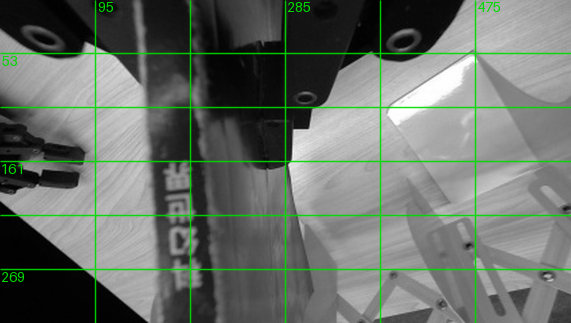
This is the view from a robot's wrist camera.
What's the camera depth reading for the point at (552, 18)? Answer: 220 mm
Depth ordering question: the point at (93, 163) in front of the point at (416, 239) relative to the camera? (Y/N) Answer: N
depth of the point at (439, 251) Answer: 233 mm
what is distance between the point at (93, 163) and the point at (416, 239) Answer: 386 mm
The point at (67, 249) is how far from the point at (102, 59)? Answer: 356 mm
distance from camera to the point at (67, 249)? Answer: 482 mm
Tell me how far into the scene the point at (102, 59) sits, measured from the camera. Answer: 301 mm
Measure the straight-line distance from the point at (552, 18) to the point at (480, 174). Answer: 140 mm
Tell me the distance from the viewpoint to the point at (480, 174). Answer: 288 mm
